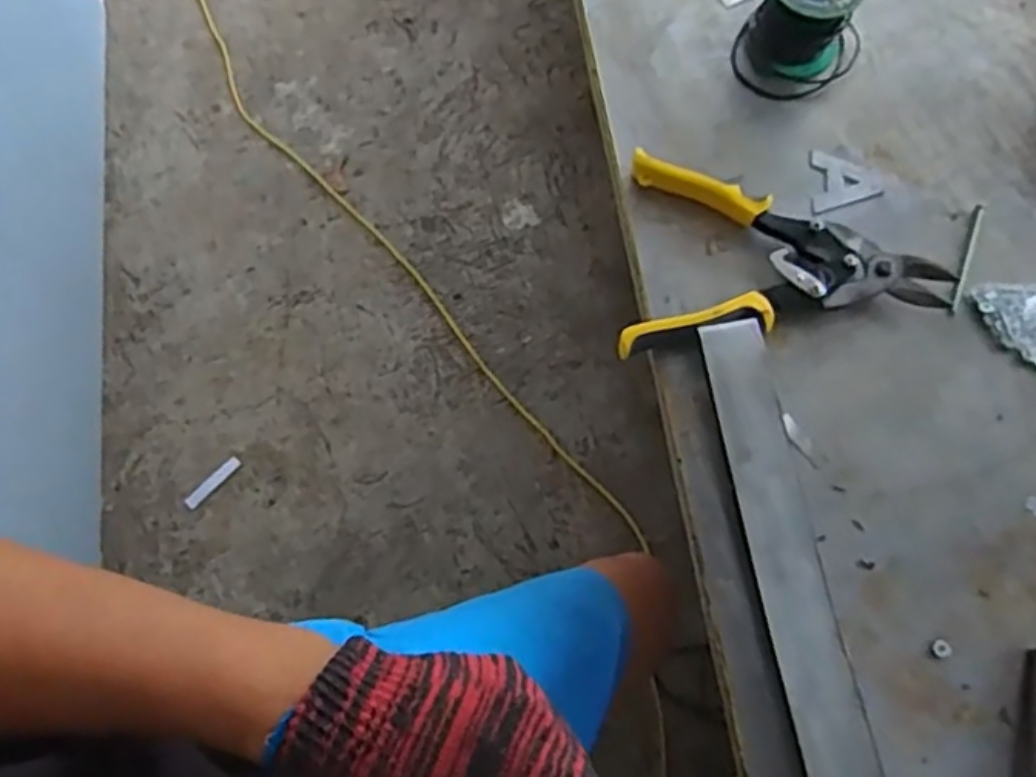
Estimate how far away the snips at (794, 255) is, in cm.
62.0
